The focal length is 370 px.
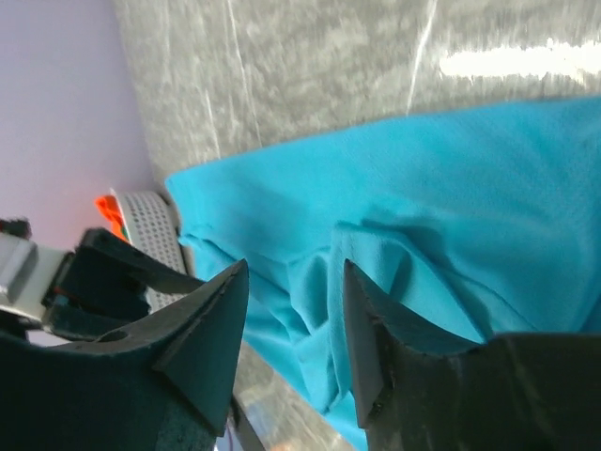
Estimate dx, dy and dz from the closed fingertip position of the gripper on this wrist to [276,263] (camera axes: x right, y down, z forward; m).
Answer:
(-0.021, 0.016, 0.166)

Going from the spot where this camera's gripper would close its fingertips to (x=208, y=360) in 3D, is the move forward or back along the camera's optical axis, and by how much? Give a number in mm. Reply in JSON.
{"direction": "back", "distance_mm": 60}

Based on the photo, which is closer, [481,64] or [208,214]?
[481,64]

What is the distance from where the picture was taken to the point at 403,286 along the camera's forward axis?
6.68 inches

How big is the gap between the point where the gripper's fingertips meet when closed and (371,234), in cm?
4.4

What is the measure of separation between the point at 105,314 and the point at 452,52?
0.34m

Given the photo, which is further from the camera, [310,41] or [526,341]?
[310,41]

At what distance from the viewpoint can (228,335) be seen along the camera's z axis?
10.9cm

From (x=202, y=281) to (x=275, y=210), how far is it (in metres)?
0.12

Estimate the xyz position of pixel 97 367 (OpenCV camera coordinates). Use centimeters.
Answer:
(-2.6, 1.8, 4.5)

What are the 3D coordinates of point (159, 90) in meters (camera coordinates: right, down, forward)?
(-0.219, -0.195, 0.540)

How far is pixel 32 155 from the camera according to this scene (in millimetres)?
714

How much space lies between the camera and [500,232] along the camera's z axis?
13.0 centimetres

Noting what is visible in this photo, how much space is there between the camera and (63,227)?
30.77 inches

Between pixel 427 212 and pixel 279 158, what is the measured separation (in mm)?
133

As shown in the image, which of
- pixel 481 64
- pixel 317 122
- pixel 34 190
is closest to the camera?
pixel 481 64

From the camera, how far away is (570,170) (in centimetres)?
10.5

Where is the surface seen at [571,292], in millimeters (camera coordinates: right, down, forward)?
(81, 21, 113)

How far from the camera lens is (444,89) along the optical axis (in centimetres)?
13.9

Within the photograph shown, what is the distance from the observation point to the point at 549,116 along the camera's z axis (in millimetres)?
106

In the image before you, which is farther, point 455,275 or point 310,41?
point 310,41

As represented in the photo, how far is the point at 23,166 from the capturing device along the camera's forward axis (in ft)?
2.34

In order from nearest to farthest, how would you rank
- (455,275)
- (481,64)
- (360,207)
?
(481,64) < (455,275) < (360,207)

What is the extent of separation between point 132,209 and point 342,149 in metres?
0.58

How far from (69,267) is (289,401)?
0.26 meters

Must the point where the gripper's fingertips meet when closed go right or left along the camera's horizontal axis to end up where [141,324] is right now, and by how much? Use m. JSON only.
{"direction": "left", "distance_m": 0.034}

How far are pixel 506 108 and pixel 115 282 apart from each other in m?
0.34
